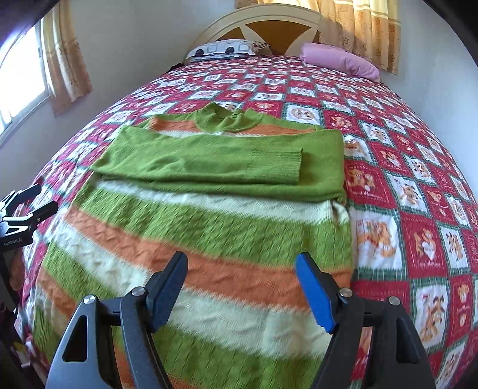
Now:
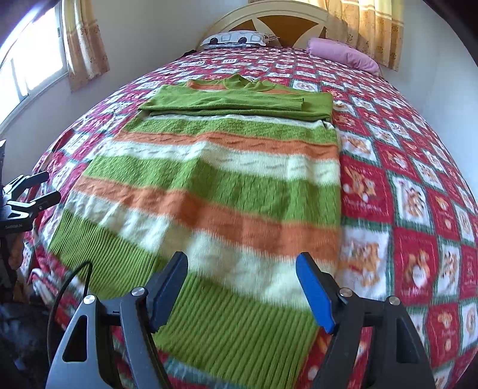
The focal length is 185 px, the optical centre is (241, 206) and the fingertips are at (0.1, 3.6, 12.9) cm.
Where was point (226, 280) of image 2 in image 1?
out of view
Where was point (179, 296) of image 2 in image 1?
out of view
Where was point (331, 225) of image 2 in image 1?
out of view
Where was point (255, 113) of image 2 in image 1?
[226, 191]
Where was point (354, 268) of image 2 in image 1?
out of view
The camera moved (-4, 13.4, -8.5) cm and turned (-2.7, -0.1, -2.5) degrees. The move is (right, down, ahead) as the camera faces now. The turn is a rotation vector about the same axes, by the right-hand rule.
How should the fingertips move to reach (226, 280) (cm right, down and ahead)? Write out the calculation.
Match in image 1: out of view, so can't triangulate
Estimated depth ≈ 14.6 cm
Right of the camera ≈ -1.3 cm
Down from the camera ≈ 6.2 cm
Offset = (right, down, depth) - fingertips = (-1.3, 6.2, 14.6) - (0.1, 3.6, 12.9) = (-1.4, 2.6, 1.7) cm
Would closing now pinch that exact spot? no
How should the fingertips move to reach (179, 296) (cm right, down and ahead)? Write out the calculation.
Match in image 1: out of view, so can't triangulate
Estimated depth ≈ 13.6 cm
Right of the camera ≈ -5.2 cm
Down from the camera ≈ 7.6 cm
Offset = (right, down, depth) - fingertips = (-5.2, 7.6, 13.6) - (0.1, 3.6, 12.9) = (-5.3, 4.0, 0.7) cm
Would closing now pinch that exact spot? no
